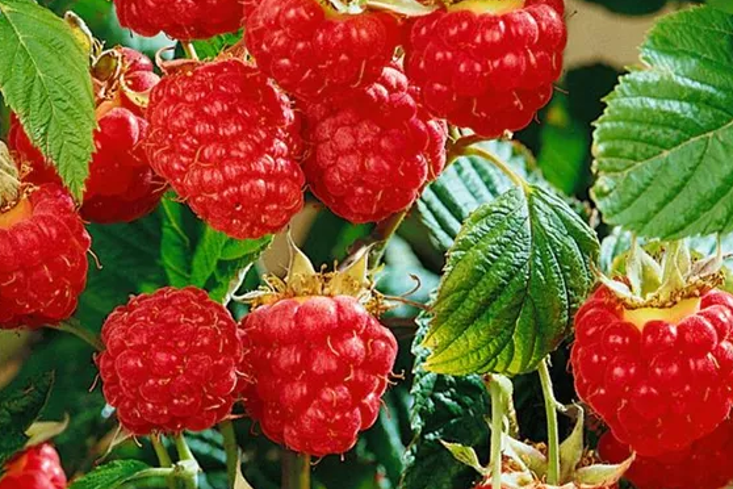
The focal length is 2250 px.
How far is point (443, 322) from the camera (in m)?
0.28
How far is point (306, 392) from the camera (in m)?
0.28
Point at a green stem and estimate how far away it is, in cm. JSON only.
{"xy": [551, 423], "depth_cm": 28.1}
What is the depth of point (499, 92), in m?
0.26
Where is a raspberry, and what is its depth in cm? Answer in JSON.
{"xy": [227, 146], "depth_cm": 26.8}
